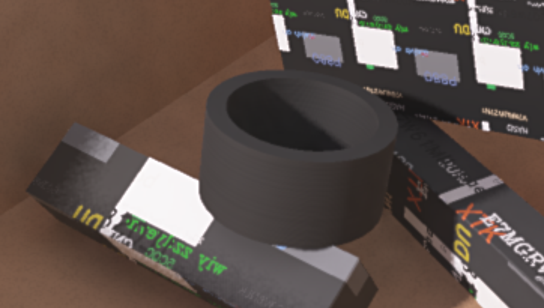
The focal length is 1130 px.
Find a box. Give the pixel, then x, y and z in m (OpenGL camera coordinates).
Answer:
(495, 242), at (0.111, -0.044, -0.563)

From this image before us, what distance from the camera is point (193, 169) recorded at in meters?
0.691

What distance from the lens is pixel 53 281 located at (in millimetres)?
612

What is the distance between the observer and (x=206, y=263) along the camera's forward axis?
56.3cm

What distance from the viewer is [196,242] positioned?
0.570 metres

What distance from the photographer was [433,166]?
0.616 metres

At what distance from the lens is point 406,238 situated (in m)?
0.635

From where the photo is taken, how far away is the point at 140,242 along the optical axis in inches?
22.88
